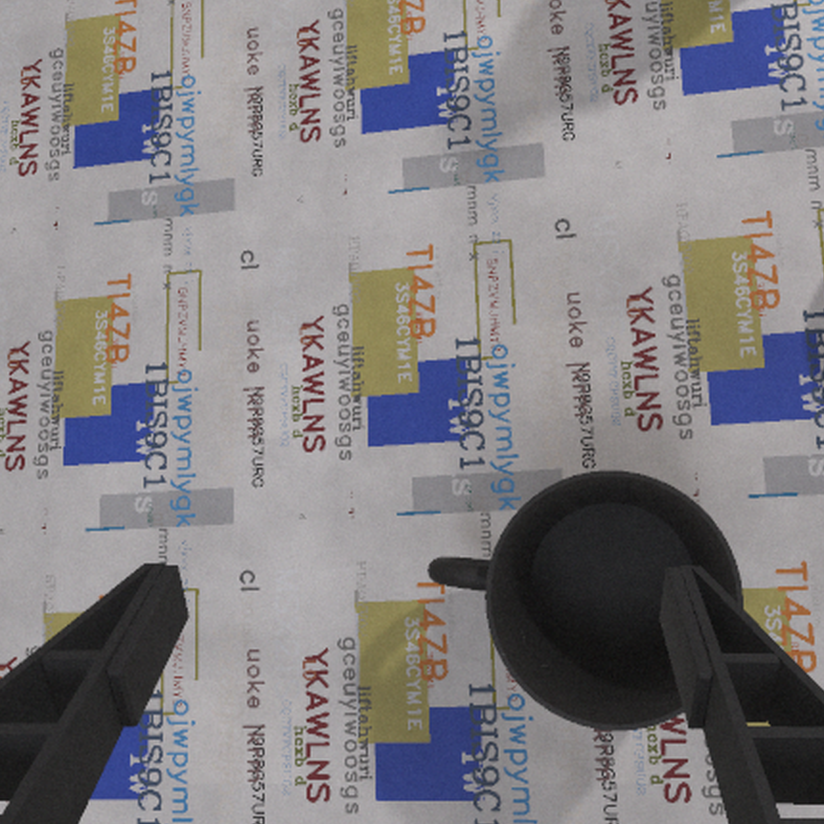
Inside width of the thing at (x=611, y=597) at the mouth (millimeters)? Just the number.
85
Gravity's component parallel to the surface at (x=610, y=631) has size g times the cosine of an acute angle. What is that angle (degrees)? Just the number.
90
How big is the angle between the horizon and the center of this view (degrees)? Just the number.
73
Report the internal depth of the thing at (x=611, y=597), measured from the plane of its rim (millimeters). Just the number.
74
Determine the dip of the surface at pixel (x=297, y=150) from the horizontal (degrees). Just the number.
0
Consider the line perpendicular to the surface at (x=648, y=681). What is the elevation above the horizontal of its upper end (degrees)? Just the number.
8
